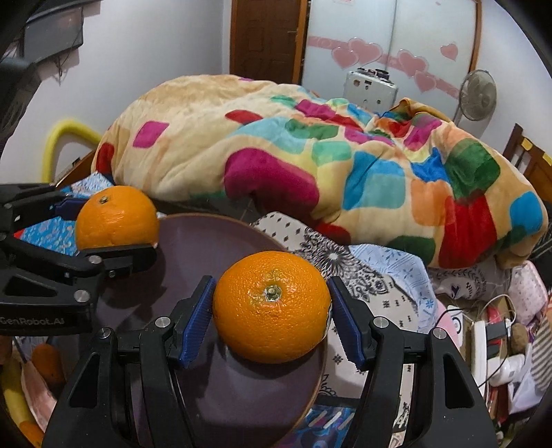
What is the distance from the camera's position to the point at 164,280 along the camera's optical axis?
0.148m

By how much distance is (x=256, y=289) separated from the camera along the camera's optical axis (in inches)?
3.72

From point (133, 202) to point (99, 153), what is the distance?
60.3cm

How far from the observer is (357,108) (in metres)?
0.719

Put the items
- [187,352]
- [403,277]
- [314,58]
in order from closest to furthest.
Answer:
[187,352] → [403,277] → [314,58]

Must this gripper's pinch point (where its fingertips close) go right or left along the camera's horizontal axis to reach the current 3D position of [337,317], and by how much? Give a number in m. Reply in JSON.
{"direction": "right", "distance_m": 0.031}

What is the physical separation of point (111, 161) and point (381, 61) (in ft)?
6.196

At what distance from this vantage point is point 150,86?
1187 millimetres

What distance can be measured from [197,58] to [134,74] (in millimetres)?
855

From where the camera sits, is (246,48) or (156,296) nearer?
(156,296)

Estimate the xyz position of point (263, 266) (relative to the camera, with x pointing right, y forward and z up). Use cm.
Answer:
(-0.3, 10.4, -1.9)

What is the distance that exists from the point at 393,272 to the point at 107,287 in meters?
0.339

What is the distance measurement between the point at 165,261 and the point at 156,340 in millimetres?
106

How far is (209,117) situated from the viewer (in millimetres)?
421

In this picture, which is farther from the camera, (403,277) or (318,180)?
(318,180)

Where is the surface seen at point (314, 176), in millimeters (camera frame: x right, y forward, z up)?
(72, 332, 83)

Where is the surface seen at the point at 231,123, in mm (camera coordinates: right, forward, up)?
(-83, 418, 227)

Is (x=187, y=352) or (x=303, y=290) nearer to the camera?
(x=187, y=352)

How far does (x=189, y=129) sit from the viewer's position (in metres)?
0.400

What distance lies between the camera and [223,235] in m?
0.172

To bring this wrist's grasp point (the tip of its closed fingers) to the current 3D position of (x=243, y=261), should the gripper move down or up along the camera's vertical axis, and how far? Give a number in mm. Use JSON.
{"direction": "up", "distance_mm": 19}

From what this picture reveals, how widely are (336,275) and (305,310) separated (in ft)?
0.261

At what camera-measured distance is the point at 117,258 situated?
3.70 inches

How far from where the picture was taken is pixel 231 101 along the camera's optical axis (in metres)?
0.565

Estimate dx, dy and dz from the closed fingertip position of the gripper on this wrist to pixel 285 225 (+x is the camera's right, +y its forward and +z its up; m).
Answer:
(0.016, 0.111, 0.040)

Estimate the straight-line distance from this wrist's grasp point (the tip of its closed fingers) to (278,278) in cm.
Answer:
3.5

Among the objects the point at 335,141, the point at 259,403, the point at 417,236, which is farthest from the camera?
the point at 335,141
